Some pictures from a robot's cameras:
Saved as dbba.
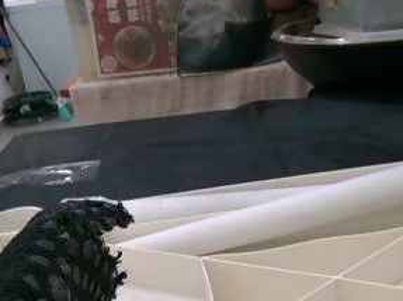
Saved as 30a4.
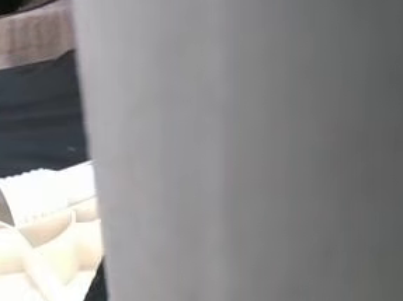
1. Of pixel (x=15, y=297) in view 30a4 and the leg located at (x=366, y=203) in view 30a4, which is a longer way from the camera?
pixel (x=15, y=297) in view 30a4
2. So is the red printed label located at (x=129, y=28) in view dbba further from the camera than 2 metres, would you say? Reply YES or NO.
NO
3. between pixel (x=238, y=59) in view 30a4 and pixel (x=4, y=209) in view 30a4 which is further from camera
pixel (x=4, y=209) in view 30a4
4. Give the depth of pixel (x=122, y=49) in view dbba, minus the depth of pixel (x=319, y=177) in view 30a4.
1.20 metres
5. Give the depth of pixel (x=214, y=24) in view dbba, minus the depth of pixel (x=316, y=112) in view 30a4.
1.16 metres
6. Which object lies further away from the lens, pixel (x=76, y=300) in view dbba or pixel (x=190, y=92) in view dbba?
pixel (x=190, y=92) in view dbba
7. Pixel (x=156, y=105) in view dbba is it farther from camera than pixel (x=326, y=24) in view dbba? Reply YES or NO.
YES
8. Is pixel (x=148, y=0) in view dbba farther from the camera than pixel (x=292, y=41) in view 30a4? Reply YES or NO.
YES
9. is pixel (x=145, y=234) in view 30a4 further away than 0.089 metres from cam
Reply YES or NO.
NO
